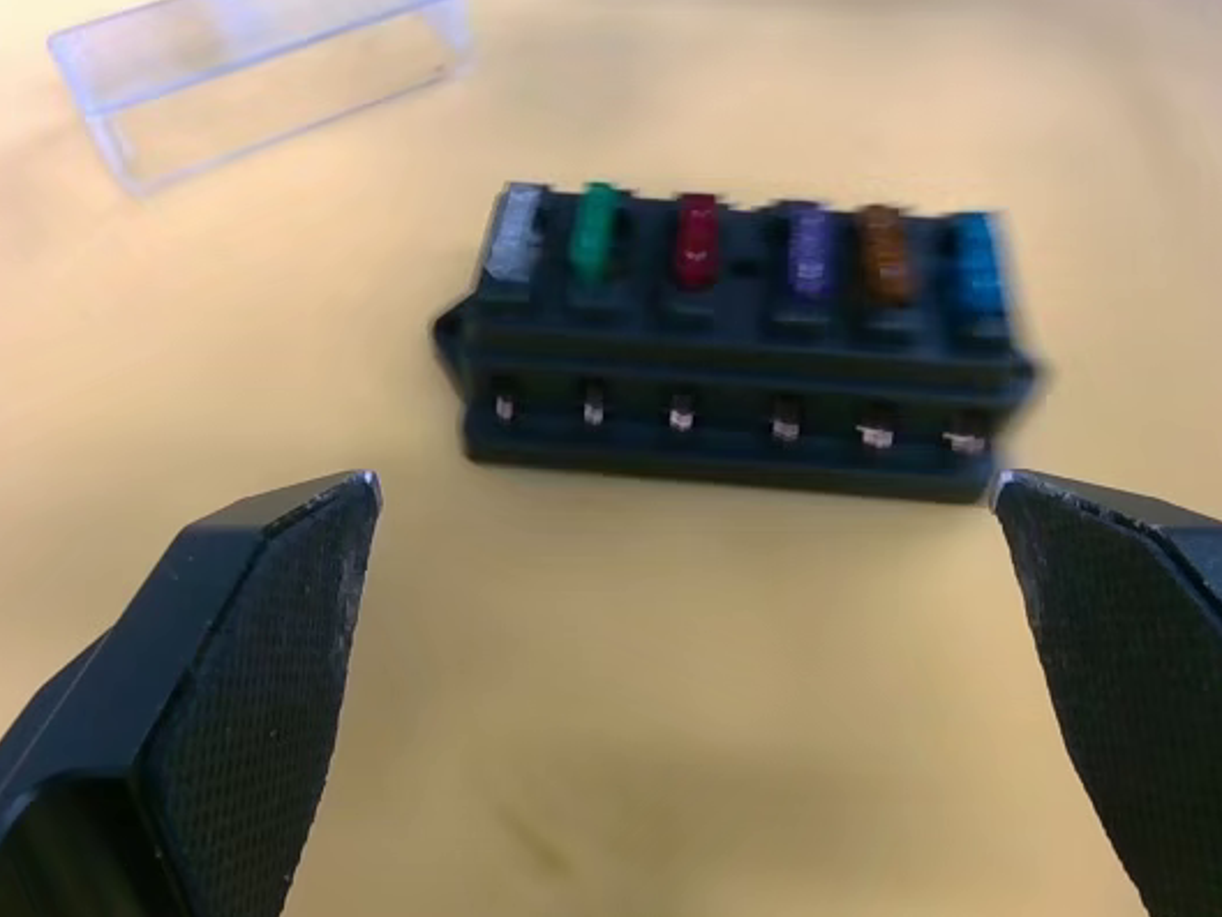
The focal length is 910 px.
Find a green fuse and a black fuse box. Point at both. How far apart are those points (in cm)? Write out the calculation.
Green fuse: pixel (590, 248), depth ≈ 15.2 cm
Black fuse box: pixel (800, 345), depth ≈ 14.6 cm
Offset in the image plane ≈ 3.8 cm
Depth offset = 15.2 − 14.6 = 0.6 cm
Total distance = √(offset in the image plane² + depth offset²) = √(3.8² + 0.6²) = 3.8 cm
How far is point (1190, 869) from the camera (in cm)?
6.9
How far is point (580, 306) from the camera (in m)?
0.148
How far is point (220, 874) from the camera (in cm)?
6.3
